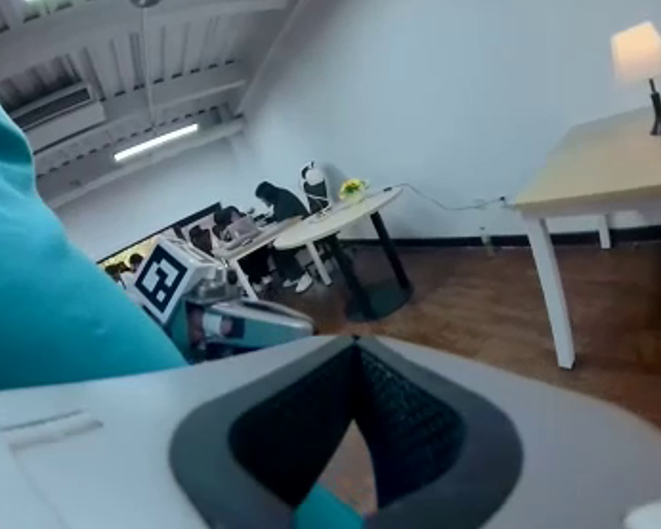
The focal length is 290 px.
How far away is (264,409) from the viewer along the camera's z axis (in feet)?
0.25

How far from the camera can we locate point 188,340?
1.000ft

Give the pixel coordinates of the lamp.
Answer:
(639, 54)

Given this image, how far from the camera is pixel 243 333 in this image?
294mm

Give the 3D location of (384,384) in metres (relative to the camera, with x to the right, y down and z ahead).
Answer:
(0.017, 0.041, 0.096)

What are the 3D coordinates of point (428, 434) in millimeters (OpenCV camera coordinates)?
(26, 50, 78)

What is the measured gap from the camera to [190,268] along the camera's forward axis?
0.29 m

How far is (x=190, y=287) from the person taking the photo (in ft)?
0.97

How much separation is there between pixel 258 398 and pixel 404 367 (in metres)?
0.04

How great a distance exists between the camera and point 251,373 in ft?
0.29

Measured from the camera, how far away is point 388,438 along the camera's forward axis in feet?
0.32

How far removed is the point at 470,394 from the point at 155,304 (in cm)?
31.0

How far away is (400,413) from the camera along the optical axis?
0.295 ft

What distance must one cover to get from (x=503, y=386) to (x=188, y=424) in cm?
8.3
